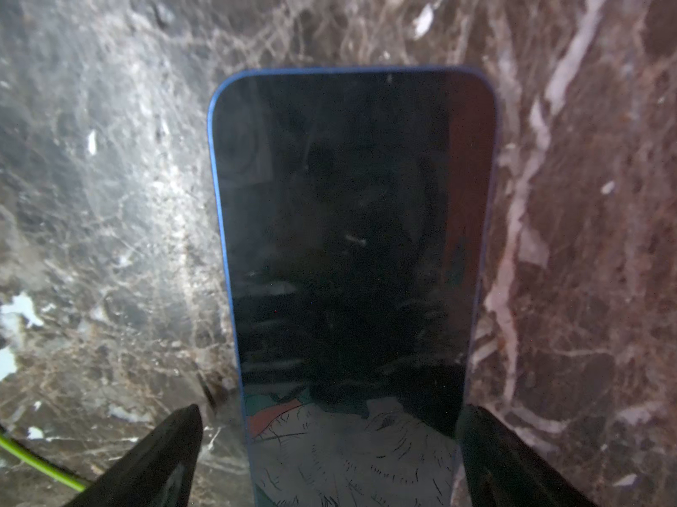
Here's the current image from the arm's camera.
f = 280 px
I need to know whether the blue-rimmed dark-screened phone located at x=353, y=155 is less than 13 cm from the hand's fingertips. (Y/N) Y
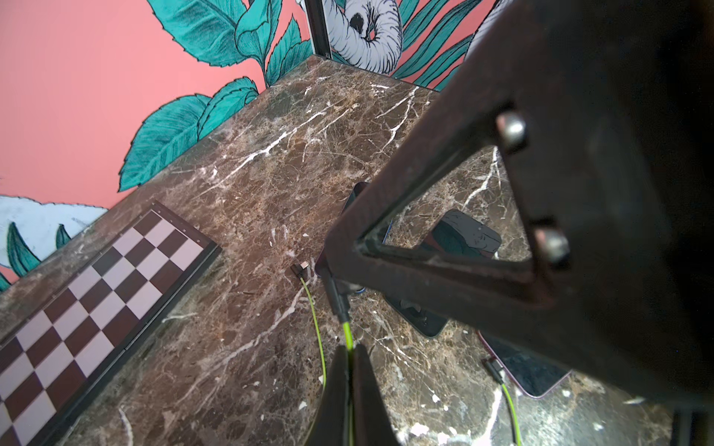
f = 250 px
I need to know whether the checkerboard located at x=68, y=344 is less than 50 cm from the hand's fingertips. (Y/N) Y
